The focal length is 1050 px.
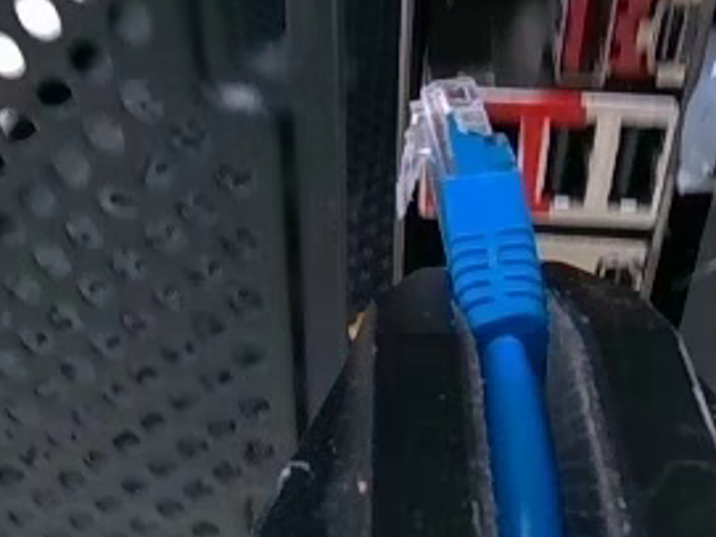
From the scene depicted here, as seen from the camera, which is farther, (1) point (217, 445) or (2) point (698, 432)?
(1) point (217, 445)

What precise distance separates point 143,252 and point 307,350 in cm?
2.9

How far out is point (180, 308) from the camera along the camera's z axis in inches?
5.82

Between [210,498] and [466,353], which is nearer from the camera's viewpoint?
[466,353]

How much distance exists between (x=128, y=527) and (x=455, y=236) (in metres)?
0.114

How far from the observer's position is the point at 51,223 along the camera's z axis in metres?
0.139

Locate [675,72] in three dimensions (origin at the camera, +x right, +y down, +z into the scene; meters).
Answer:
(0.038, -0.023, 0.123)

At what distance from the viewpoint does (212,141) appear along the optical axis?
0.129 m

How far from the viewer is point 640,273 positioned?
0.468 ft

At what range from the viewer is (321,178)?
0.437ft

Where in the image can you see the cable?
(492, 265)

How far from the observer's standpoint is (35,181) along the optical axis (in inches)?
5.31

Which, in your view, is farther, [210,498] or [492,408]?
[210,498]

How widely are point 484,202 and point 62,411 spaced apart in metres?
0.092

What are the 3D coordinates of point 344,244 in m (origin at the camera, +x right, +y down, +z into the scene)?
(-0.002, -0.003, 0.140)

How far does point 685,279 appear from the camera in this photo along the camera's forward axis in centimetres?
14.2

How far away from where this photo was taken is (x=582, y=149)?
131 mm
